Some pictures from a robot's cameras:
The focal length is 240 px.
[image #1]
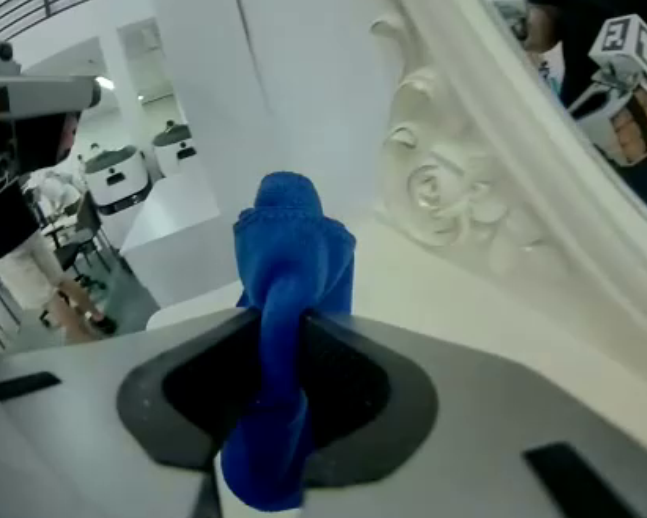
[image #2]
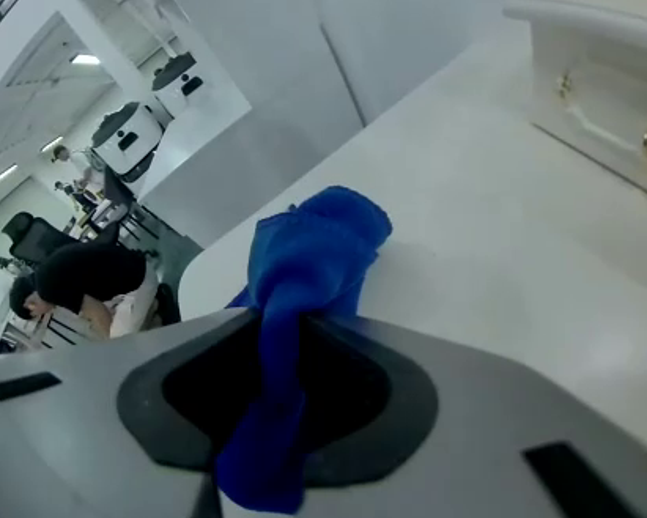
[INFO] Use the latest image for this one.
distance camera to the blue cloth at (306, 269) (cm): 10
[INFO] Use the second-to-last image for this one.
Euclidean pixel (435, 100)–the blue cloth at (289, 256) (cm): 19
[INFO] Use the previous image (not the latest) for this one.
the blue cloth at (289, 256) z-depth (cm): 10
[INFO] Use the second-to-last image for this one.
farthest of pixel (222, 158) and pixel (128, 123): pixel (128, 123)
